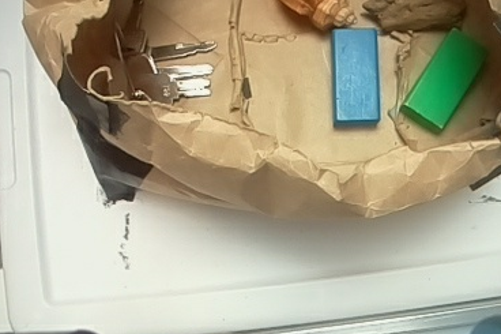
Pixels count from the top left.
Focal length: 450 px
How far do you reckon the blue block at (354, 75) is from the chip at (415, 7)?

2.4 in

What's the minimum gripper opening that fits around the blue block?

1.2 in

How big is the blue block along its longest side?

2.5 in

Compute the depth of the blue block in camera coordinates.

11.4 in

